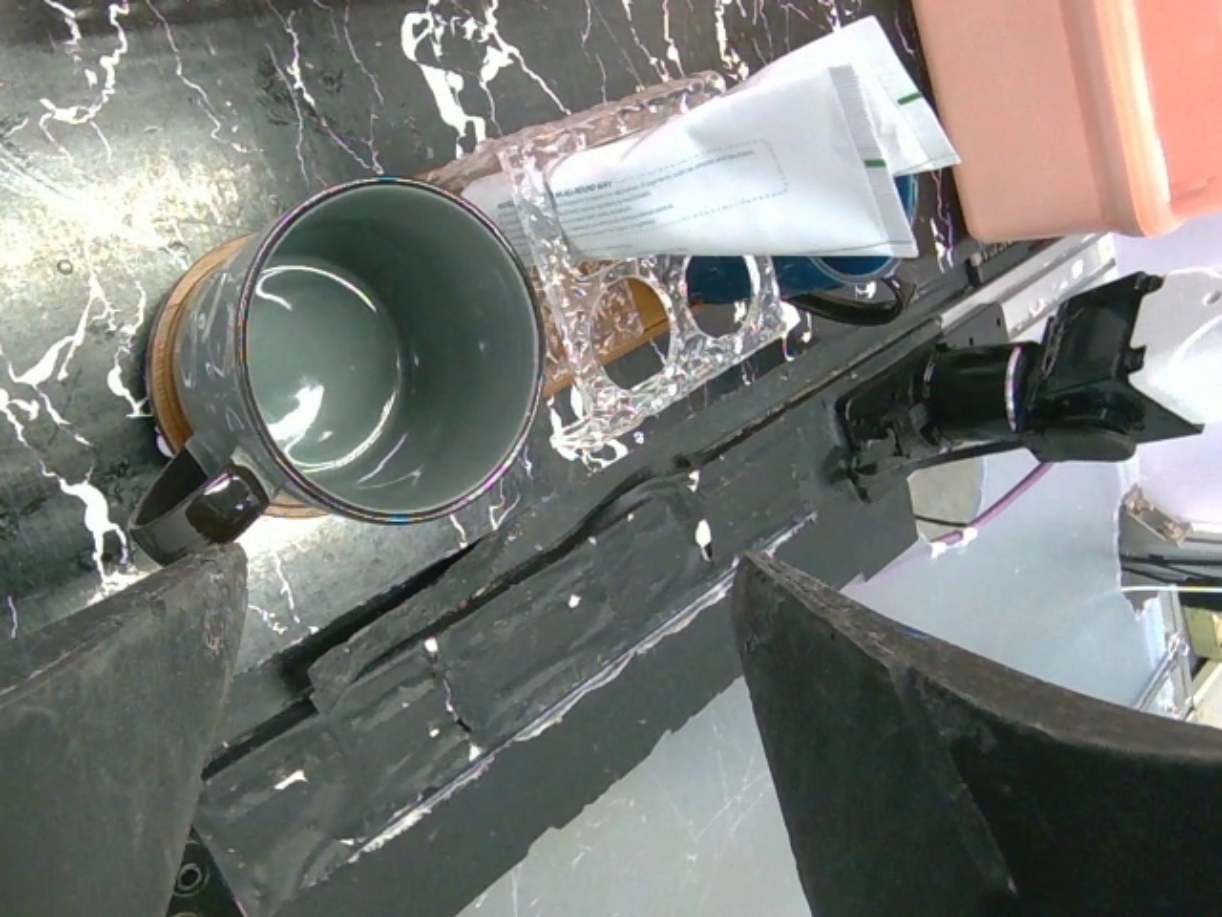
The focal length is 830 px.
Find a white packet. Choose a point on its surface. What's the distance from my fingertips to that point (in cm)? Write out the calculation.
Where the fingertips would meet: at (485, 565), depth ≈ 14.9 cm
White packet: at (758, 176), depth ≈ 20.3 cm
Forward = object depth − fingertip depth = 20.3 − 14.9 = 5.4 cm
Right of the fingertips ≈ 6.7 cm
Down from the fingertips ≈ -8.9 cm
Total distance = √(forward² + right² + down²) = √(5.4² + 6.7² + (-8.9)²) = 12.4 cm
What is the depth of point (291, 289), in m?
0.275
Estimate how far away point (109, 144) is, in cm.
27.9
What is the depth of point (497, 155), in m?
0.240
